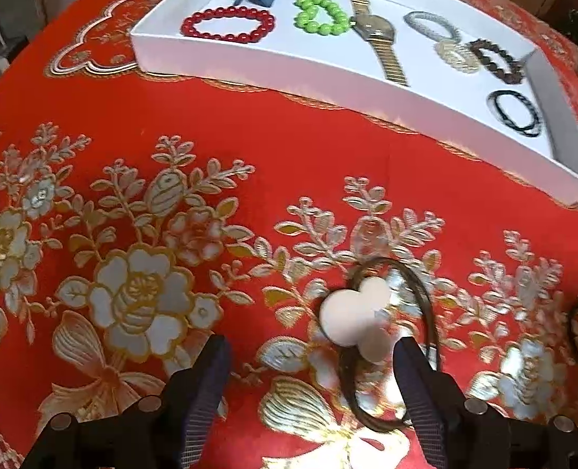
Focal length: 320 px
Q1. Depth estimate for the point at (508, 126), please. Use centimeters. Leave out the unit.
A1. 20.2

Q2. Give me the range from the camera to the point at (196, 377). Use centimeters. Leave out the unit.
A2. 8.7

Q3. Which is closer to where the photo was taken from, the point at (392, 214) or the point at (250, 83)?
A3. point at (392, 214)

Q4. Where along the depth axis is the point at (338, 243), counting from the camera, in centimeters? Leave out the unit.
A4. 14.8

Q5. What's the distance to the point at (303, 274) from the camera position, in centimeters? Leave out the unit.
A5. 14.0

